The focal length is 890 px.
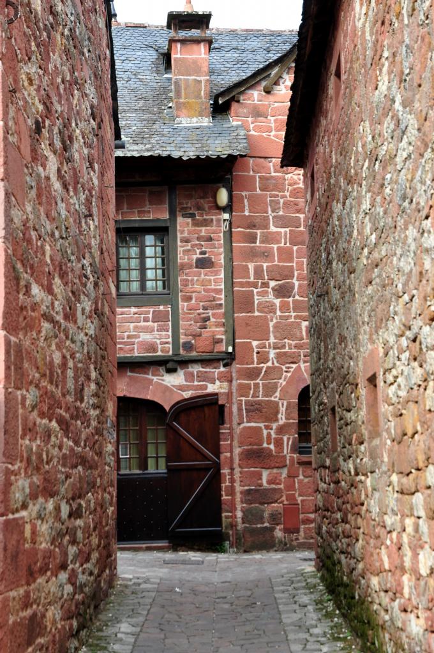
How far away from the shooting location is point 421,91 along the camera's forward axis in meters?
4.04

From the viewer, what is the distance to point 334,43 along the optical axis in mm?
7164

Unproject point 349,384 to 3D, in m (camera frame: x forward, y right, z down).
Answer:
(6.74, 1.00, 0.44)

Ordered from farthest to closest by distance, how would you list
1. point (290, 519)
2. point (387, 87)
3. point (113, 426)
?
1. point (290, 519)
2. point (113, 426)
3. point (387, 87)

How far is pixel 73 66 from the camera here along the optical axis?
21.4 ft

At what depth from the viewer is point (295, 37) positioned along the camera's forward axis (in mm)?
16047

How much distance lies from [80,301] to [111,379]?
2.21 m

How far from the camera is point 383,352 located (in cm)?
510

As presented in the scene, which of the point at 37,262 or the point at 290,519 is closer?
the point at 37,262

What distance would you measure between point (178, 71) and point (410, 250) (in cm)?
1005

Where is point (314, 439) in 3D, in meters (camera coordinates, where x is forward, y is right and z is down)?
(9.44, 1.04, 1.20)

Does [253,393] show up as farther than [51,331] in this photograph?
Yes

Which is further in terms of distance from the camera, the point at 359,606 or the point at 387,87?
the point at 359,606

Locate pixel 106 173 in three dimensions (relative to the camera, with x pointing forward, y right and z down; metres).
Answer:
(8.82, -1.10, -1.52)

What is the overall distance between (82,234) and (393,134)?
2.87 metres

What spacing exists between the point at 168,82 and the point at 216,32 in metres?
2.67

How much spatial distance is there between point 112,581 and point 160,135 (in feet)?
22.6

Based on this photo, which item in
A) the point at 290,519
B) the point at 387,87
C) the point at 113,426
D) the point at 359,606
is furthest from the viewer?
the point at 290,519

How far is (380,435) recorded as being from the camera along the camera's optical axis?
5312 mm

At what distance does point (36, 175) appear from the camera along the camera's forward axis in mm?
4996

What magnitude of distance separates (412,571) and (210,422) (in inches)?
319

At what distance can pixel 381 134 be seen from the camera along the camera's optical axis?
5035mm

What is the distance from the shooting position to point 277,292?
12758mm
